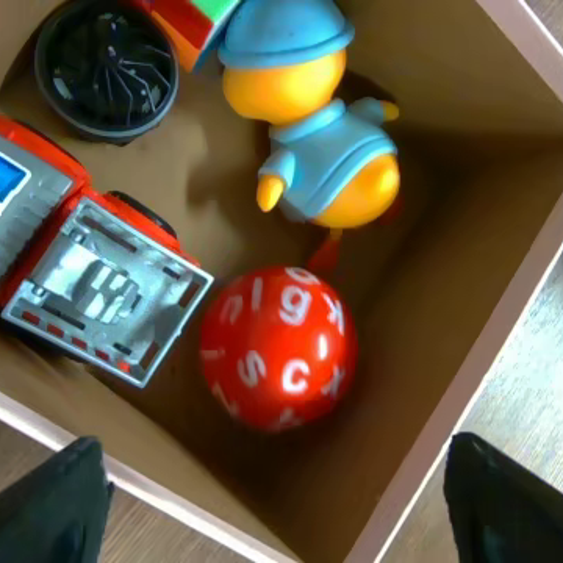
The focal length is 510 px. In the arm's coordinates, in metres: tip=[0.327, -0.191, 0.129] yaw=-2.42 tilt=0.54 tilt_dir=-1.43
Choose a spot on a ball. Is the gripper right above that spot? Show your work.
Ball: pixel (277, 330)
Going straight down, the gripper lands at: (180, 354)
Offset right in the image ≈ 0.030 m
Offset up in the image ≈ 0.015 m
Image right, in the arm's axes = (cos(yaw), sin(yaw)) = (cos(-2.42), sin(-2.42)) = (-0.751, -0.661)
Image up, in the arm's axes = (-sin(yaw), cos(yaw)) = (0.661, -0.751)
Move = offset right × image right + offset up × image up = 0.030 × (-0.751, -0.661) + 0.015 × (0.661, -0.751) = (-0.013, -0.031) m
Target = tip + move = (0.327, -0.191) + (-0.013, -0.031) = (0.314, -0.222) m
Length of the move = √((-0.013)² + (-0.031)²) = 0.034 m
Lined up (within 0.02 m)? 0.034 ≥ 0.02, so no
